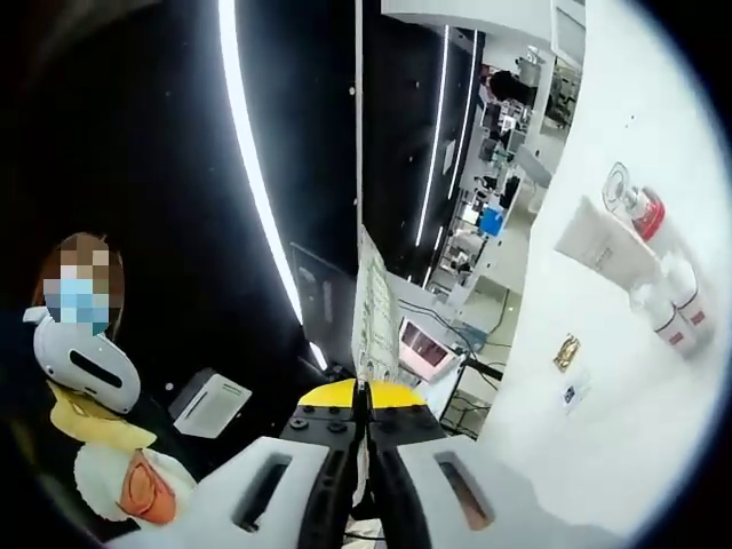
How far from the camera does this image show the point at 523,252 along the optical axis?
2332mm

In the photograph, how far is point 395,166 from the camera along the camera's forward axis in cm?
379.5

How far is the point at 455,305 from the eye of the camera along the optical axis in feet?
12.303

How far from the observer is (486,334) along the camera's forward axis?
3.551 meters

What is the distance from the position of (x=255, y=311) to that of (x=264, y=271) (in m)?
0.527

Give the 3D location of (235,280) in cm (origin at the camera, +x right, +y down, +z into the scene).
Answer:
(-135.6, 5.9, 231.5)

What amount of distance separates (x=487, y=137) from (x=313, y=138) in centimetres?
444.8

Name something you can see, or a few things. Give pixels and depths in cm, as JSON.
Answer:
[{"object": "ceiling light strip", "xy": [251, 172], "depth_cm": 156.7}]

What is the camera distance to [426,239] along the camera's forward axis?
235.85 inches

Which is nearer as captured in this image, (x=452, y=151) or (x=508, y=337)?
(x=508, y=337)

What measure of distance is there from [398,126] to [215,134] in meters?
2.850

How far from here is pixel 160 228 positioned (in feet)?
4.768

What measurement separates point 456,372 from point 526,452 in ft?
1.361

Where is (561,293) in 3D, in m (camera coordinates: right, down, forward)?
(0.478, 0.044, 0.439)

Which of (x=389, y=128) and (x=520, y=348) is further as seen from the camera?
(x=389, y=128)

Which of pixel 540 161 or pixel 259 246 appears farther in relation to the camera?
pixel 259 246

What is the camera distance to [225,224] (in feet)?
6.490

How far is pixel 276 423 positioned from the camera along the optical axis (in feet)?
13.144
